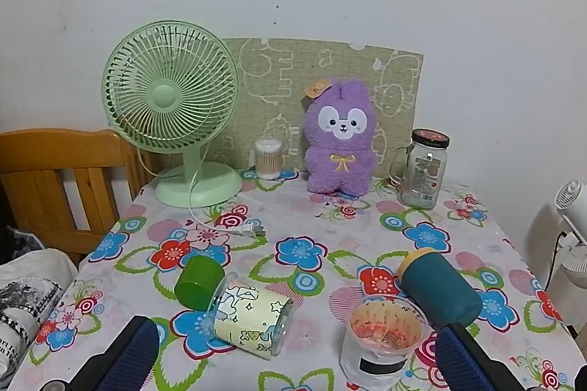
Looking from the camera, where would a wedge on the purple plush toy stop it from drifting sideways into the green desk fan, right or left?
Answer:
Left
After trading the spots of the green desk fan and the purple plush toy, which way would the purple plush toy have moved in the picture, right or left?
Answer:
Left
